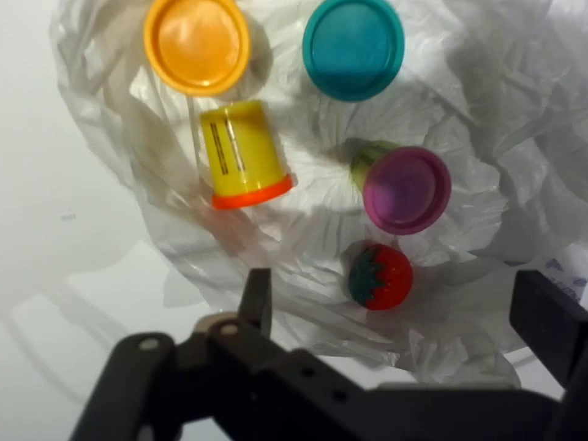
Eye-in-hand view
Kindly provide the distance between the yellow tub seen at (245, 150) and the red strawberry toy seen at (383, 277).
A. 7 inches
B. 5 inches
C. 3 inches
B
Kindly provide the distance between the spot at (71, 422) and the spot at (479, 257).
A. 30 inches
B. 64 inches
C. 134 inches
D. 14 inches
D
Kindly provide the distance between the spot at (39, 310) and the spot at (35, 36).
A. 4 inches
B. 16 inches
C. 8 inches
C
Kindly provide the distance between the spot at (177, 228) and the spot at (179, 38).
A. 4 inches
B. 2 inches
A
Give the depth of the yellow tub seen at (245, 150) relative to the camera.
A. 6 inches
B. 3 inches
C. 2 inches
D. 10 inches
D
